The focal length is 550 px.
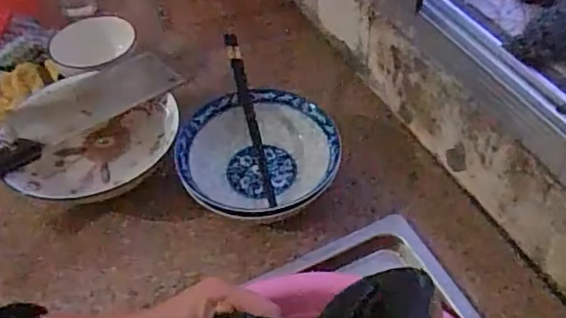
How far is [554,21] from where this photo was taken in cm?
56.4

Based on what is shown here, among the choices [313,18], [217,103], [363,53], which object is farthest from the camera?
[313,18]

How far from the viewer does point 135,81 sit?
678mm

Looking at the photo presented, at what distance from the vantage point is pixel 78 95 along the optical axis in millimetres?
669

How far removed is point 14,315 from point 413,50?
46.9 cm

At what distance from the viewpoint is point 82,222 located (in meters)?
0.62

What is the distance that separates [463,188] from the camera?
619mm

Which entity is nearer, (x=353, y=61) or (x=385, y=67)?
(x=385, y=67)

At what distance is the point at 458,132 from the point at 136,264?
377 millimetres

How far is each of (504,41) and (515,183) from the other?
15.6 cm

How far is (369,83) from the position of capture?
2.404 feet

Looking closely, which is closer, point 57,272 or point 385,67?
point 57,272

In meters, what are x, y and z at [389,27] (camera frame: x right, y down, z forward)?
(0.129, -0.156, 0.652)

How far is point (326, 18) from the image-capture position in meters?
0.83

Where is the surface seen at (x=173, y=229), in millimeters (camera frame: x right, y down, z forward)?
(-119, 78, 619)

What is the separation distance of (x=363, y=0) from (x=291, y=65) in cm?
19.6

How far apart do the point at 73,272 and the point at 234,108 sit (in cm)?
25.0

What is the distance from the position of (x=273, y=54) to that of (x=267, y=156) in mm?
274

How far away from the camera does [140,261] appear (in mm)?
599

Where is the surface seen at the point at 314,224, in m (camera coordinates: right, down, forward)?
(0.037, 0.074, 0.618)

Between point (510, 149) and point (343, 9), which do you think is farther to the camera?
point (343, 9)

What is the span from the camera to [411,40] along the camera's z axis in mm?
618

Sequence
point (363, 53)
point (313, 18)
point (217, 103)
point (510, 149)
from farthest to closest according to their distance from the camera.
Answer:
point (313, 18) → point (363, 53) → point (217, 103) → point (510, 149)
